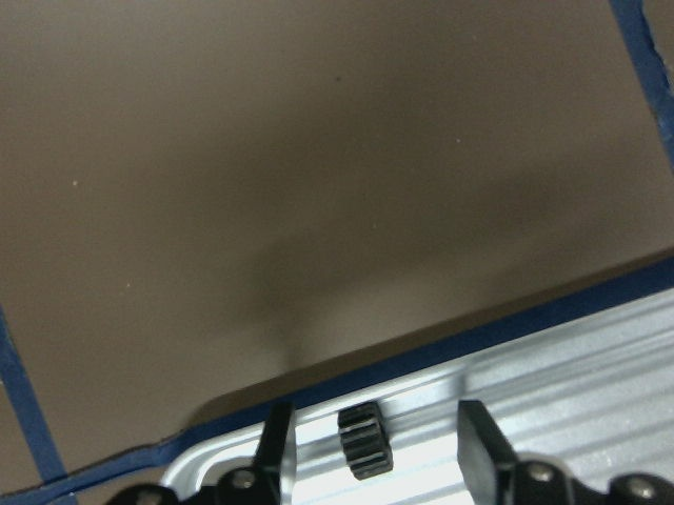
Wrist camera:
1. Is the gap between the camera and the surface at (21, 400) smaller than 10 centimetres?
no
2. Is the gap between the camera and the surface at (8, 259) smaller than 9 centimetres?
no
3. Is the gap between the camera and the surface at (21, 341) smaller than 30 centimetres?
yes
4. Is the gap between the camera and the surface at (112, 51) smaller than 10 centimetres?
no
5. Is the gap between the camera and the surface at (143, 285) smaller than 36 centimetres?
yes
6. Is the gap between the camera and the surface at (82, 285) smaller than 8 centimetres?
no
